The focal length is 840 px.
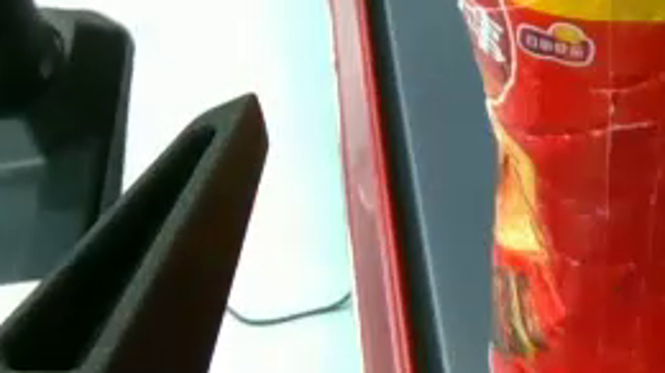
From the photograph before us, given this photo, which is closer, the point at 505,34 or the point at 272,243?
the point at 505,34

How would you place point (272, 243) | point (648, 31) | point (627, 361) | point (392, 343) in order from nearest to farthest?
1. point (648, 31)
2. point (627, 361)
3. point (392, 343)
4. point (272, 243)

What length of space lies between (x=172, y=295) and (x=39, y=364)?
15mm

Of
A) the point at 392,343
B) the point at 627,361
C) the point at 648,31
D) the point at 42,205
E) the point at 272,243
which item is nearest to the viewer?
the point at 648,31

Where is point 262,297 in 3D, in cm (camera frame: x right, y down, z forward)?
(-10.0, 17.1, 135.9)

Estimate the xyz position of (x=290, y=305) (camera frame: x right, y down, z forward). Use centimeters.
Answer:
(-5.7, 18.1, 133.5)

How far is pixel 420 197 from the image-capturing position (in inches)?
11.96

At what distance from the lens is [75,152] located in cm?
53.1

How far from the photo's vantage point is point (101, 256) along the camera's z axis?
0.101 m

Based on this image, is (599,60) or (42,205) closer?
(599,60)

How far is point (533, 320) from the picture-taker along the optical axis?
0.613 feet

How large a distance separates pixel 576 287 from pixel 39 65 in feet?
1.463

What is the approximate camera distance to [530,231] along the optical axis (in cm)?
16.2

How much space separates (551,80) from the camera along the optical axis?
0.408 ft

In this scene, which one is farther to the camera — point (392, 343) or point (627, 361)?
point (392, 343)

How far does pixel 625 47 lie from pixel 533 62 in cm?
1.5

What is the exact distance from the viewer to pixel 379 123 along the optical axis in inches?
13.22

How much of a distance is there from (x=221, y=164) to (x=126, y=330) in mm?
30

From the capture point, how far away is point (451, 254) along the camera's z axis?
287 millimetres

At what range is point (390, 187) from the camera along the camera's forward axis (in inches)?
12.41

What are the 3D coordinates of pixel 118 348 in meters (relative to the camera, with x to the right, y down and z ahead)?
(-0.020, 0.016, 0.089)

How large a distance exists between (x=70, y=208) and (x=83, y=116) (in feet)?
0.220

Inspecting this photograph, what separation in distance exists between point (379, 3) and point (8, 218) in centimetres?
24.9
